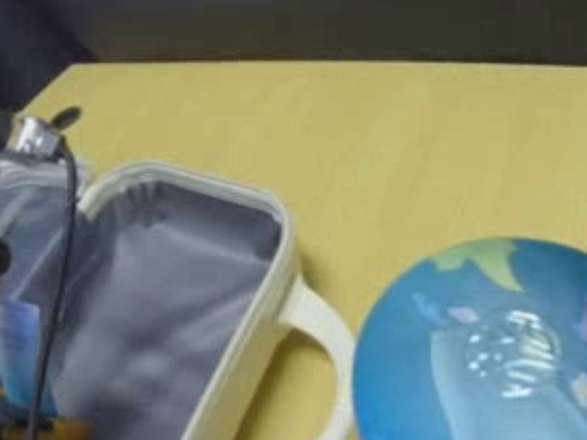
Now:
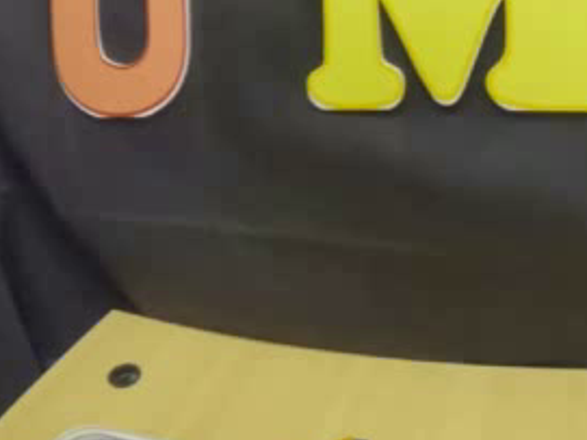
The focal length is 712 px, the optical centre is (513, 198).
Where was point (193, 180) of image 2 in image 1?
out of view
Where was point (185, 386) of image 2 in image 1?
[119, 116]
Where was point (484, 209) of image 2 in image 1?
out of view
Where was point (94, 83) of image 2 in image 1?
out of view
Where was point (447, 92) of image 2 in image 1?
out of view
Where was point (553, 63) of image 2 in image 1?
out of view
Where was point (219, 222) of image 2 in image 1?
out of view
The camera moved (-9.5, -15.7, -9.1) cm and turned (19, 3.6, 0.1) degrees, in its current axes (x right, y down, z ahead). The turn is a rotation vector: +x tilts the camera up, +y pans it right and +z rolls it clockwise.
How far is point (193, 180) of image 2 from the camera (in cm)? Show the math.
Same point in image 1: out of view, so can't triangulate
Depth by eye ≈ 85.7 cm
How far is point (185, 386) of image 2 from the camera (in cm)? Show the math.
Same point in image 1: (119, 116)
Lens distortion: too large to triangulate
Depth by eye ≈ 82.2 cm
